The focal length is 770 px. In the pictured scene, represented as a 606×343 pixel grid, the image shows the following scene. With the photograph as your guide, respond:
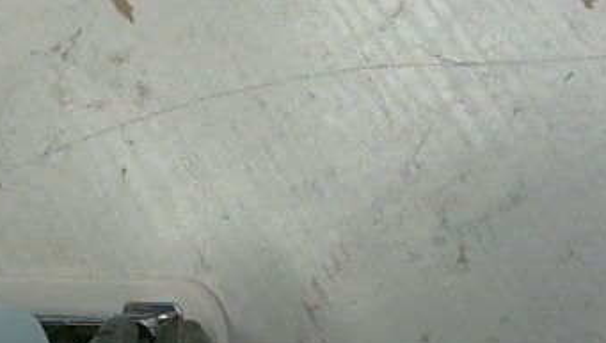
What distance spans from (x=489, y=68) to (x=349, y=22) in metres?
0.026

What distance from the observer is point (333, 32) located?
14.6cm

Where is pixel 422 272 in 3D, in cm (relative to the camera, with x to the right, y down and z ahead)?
(2.1, 1.8, 14.3)

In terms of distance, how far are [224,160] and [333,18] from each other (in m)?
0.033

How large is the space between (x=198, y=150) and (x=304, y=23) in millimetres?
31

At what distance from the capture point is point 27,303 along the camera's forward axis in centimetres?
16.0

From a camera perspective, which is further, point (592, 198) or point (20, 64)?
point (20, 64)

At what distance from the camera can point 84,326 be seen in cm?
14.8

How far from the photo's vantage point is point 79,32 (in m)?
0.158

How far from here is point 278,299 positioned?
0.486 ft

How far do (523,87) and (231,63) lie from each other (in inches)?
2.04

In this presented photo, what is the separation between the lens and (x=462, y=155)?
14.1 cm

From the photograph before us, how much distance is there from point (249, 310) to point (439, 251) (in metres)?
0.037

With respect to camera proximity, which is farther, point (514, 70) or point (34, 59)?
point (34, 59)

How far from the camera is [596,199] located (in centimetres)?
13.7

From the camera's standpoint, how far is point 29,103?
160 millimetres

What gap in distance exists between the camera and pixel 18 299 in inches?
6.33

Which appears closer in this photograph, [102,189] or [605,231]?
[605,231]

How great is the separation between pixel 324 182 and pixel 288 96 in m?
0.017

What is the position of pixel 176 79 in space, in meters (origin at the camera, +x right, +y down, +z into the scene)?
(-0.025, -0.018, 0.153)

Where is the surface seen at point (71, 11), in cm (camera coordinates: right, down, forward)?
(-4.8, -3.3, 15.8)
